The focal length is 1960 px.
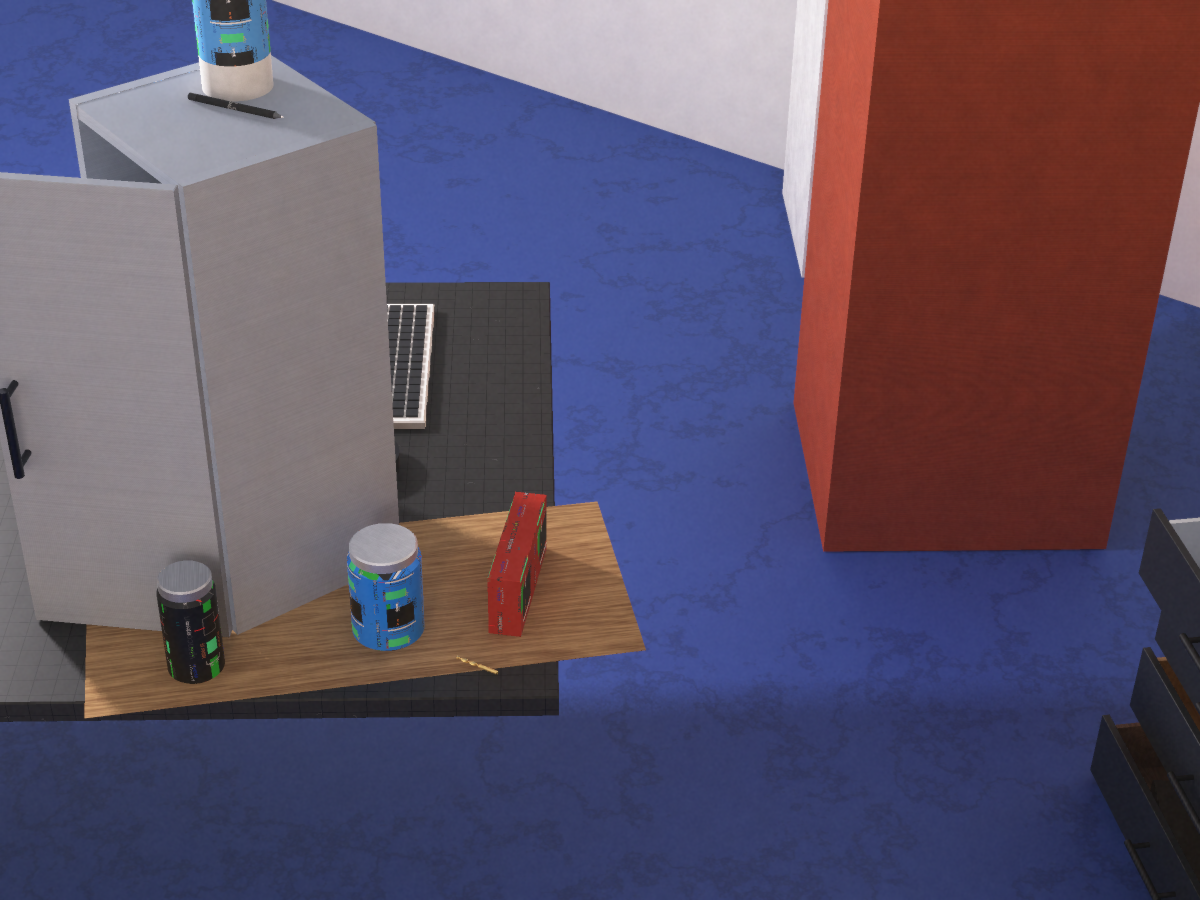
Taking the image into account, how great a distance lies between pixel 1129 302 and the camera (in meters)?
3.270

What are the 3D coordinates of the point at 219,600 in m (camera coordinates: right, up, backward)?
(-0.431, -0.170, -2.216)

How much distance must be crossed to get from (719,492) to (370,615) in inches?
62.41

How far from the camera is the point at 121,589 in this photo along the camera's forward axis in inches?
87.57

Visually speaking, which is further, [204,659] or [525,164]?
[525,164]

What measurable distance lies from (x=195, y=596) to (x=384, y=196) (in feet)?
8.678

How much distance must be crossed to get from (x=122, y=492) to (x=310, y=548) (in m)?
0.234

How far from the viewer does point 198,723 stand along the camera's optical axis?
3.174 metres

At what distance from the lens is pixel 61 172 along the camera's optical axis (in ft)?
15.491

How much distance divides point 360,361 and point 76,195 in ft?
1.258

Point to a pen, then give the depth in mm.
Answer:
[234,106], 2055 mm

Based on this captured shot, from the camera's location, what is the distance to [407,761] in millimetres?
3111

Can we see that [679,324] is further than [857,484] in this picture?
Yes

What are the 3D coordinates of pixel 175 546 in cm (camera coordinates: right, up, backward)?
(-47.2, -10.7, -217.8)

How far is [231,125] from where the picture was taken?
2.032 m

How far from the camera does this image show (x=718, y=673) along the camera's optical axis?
3.291m

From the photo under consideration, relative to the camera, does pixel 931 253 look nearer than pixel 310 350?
No

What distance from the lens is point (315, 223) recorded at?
204.6cm

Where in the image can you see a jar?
(190, 622)
